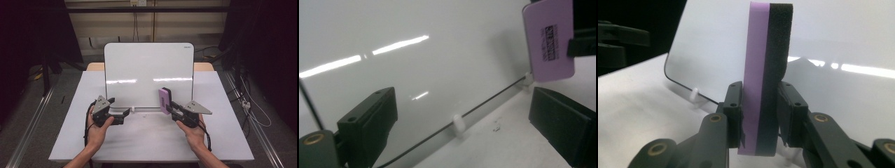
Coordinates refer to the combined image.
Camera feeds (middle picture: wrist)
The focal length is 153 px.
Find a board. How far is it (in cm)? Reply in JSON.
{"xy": [405, 70], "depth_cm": 17.0}
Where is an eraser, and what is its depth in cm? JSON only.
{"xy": [548, 42], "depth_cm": 19.7}
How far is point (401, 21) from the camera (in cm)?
17.4
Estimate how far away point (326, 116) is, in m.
0.132
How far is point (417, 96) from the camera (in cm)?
17.3
